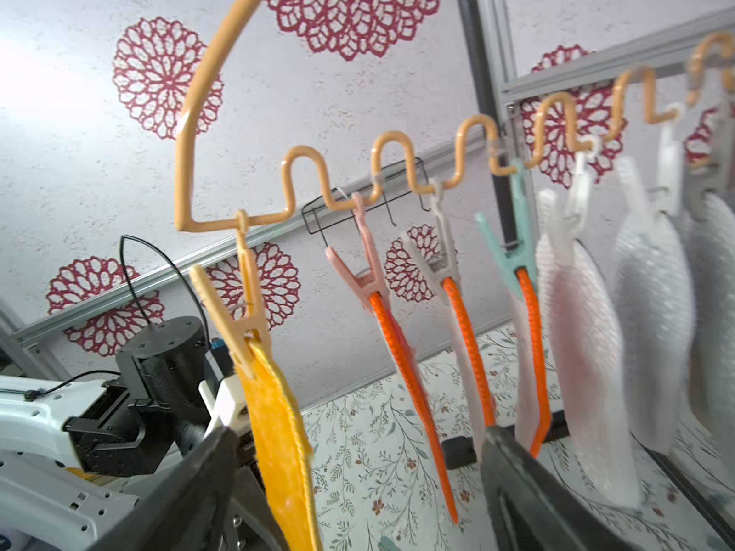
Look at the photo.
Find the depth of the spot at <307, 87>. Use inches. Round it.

21 inches

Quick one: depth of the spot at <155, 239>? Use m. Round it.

0.58 metres

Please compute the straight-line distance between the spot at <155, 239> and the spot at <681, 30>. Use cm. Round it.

78 centimetres

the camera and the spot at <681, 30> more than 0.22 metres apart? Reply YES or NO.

YES

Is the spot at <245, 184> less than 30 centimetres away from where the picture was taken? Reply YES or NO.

NO

